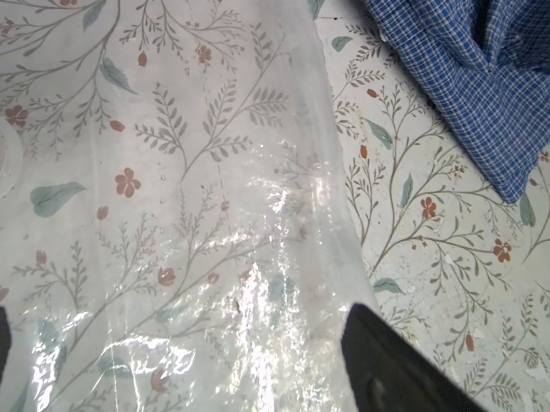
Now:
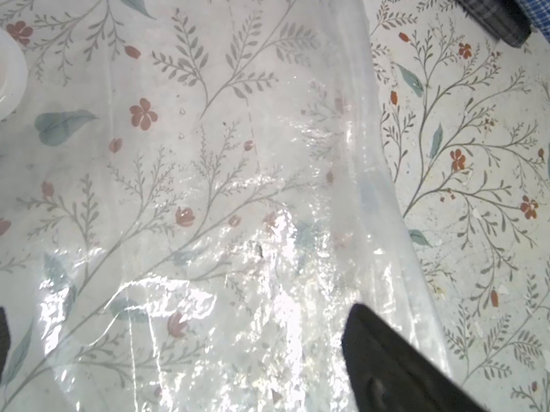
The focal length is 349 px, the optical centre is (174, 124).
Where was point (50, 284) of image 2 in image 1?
[42, 347]
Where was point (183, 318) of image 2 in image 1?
[164, 374]
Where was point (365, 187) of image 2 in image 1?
[337, 240]
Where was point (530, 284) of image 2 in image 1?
[506, 327]
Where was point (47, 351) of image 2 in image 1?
[39, 410]
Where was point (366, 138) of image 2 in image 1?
[332, 194]
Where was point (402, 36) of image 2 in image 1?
[371, 92]
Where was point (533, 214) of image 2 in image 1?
[507, 256]
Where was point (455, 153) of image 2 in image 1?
[426, 201]
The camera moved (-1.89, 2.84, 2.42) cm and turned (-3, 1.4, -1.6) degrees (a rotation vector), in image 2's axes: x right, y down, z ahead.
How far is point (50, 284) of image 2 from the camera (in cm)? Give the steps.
Match in image 1: (42, 347)
Lens distortion: small, but non-square pixels can throw off triangulation
Depth ≈ 17.6 cm
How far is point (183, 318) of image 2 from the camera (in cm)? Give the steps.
Match in image 1: (164, 374)
Lens distortion: small, but non-square pixels can throw off triangulation
Depth ≈ 19.0 cm
